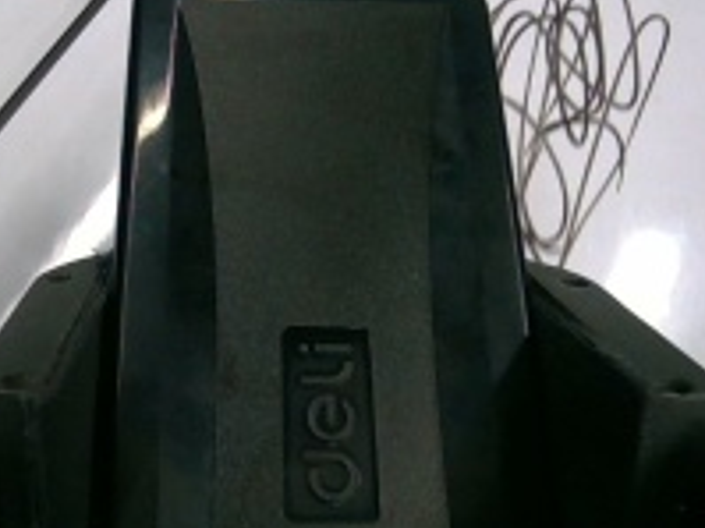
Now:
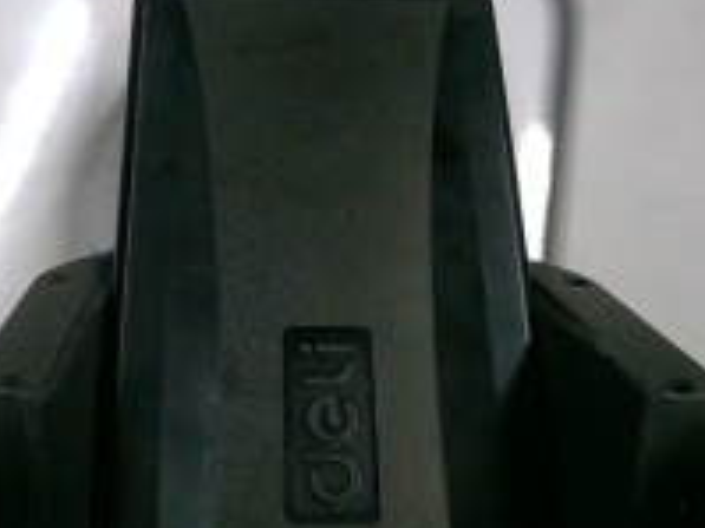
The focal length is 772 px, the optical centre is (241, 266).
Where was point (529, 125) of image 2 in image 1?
out of view
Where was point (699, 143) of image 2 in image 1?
out of view
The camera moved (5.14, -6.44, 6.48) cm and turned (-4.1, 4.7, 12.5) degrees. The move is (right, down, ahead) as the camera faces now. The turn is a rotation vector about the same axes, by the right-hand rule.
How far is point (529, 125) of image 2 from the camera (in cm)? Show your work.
Match in image 1: out of view, so can't triangulate
Estimated depth: about 13.5 cm
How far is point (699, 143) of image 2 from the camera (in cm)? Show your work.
Match in image 1: out of view, so can't triangulate
Estimated depth: about 13.9 cm
